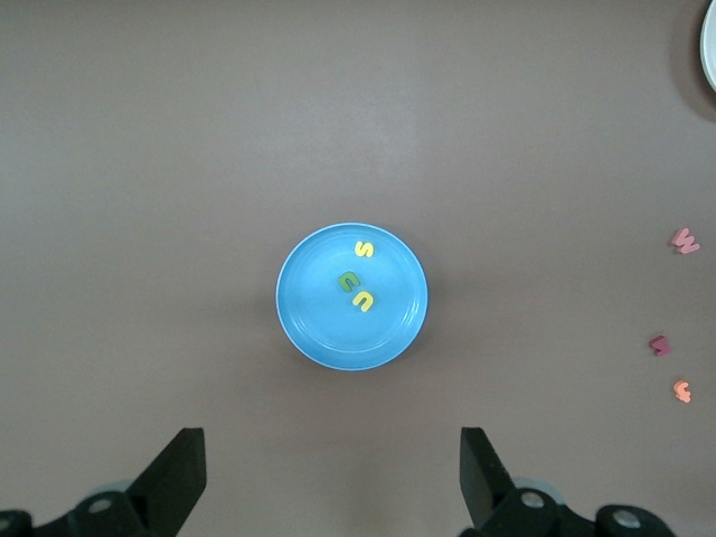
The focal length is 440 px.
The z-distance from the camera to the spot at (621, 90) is 0.550 m.
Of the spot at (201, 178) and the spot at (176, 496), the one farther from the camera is the spot at (201, 178).
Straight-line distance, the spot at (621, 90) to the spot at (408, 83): 0.273 m.
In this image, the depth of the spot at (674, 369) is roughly 0.617 m.
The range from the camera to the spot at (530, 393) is 0.620 m.
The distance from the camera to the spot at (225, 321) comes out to 0.594 m.
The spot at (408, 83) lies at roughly 0.544 m from the camera.
